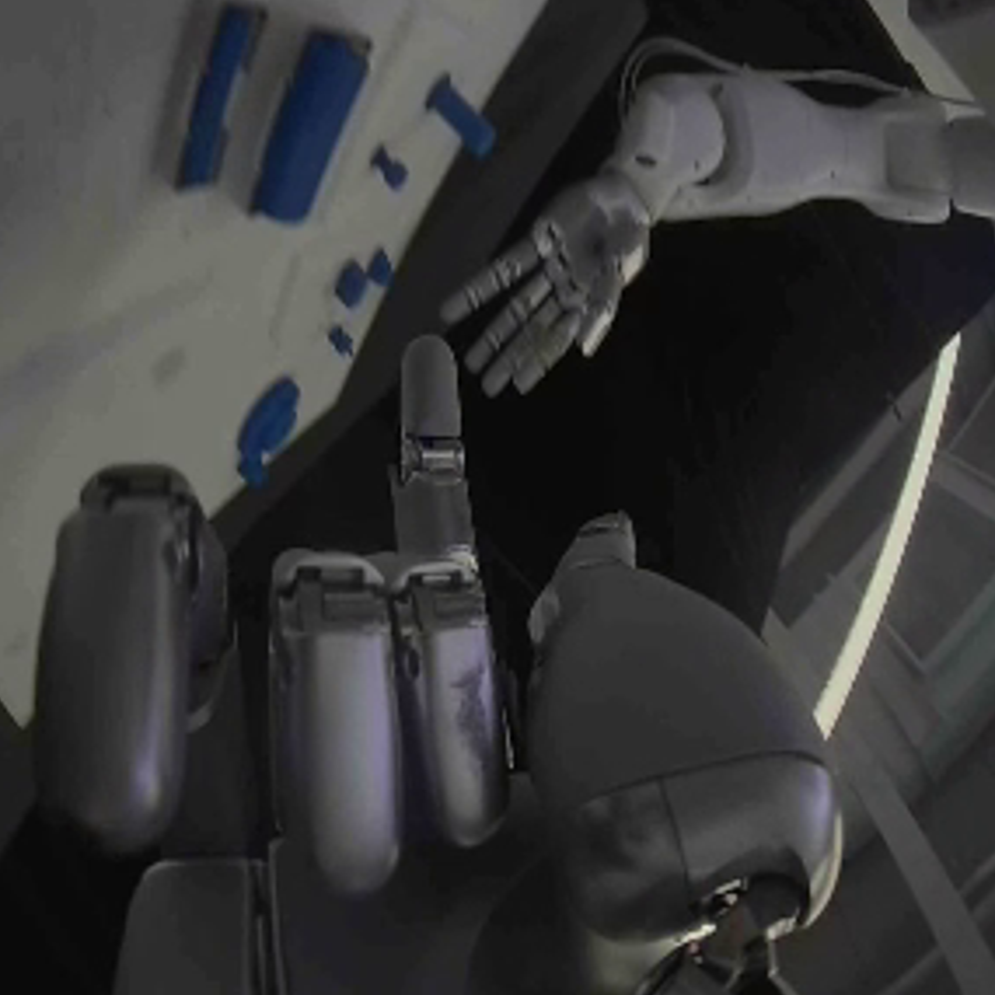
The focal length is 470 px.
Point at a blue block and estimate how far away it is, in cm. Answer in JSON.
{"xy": [329, 71], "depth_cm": 14.0}
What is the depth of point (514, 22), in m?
0.278
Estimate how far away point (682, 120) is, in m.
0.347
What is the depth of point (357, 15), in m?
0.153
